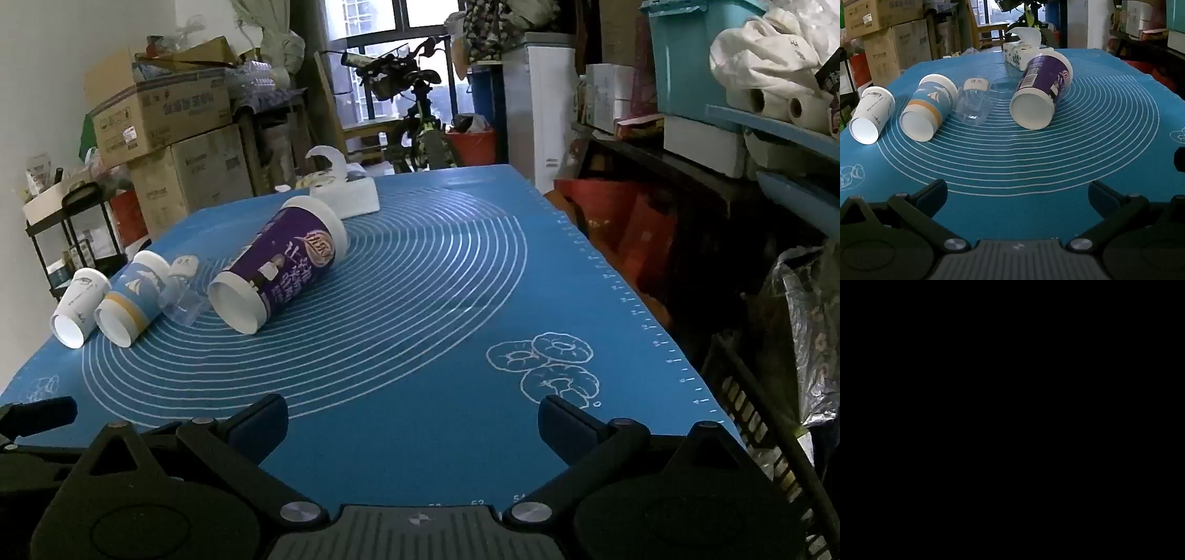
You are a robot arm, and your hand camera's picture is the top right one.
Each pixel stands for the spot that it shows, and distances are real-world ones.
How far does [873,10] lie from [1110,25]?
4.693ft

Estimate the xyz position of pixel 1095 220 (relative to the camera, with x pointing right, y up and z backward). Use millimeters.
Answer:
(65, -63, -151)

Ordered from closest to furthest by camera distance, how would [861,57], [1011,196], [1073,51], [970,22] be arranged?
[1011,196] < [1073,51] < [861,57] < [970,22]

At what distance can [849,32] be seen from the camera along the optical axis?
73.6 centimetres

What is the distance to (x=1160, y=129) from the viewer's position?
0.239 meters

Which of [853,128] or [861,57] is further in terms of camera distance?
[861,57]

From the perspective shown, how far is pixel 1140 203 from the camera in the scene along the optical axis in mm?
77

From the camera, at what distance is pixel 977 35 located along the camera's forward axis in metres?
1.908

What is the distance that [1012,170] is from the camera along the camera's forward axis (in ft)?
0.672

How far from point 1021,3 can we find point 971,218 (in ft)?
5.185

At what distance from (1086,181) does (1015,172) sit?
66 mm

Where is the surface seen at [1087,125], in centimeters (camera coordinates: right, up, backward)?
(9.6, 1.8, -26.1)

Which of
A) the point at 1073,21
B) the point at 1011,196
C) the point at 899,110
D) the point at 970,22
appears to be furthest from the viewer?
the point at 970,22

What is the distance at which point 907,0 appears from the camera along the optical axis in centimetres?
87.6

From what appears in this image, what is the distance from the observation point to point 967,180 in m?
0.198

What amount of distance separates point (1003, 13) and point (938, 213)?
124.03 inches

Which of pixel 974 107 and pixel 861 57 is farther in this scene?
pixel 861 57

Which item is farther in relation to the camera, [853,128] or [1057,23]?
[1057,23]

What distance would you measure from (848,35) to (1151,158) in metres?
1.246

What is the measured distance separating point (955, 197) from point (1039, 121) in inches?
5.15

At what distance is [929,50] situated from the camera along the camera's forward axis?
120.3 centimetres

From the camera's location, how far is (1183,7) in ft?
1.620

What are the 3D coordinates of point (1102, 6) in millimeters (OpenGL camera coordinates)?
(627, 926, -1189)
